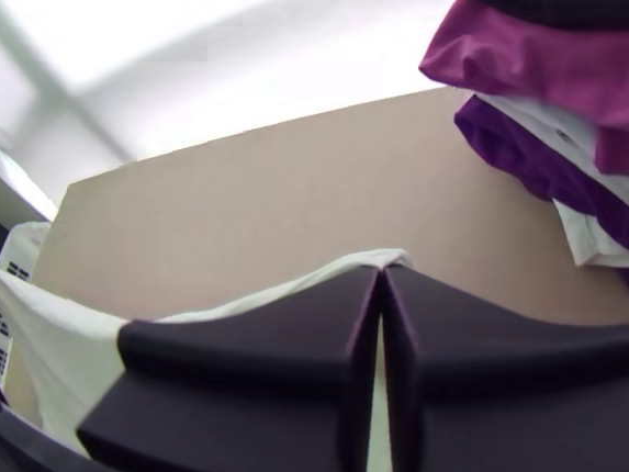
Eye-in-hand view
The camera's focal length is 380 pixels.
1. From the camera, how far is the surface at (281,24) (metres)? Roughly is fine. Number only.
0.45
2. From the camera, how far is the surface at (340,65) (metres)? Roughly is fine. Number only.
0.49
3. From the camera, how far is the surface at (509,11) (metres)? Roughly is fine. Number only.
0.17
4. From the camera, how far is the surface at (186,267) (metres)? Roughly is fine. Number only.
0.44
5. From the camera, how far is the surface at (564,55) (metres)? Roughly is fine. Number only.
0.14
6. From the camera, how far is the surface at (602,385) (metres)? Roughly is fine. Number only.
0.04
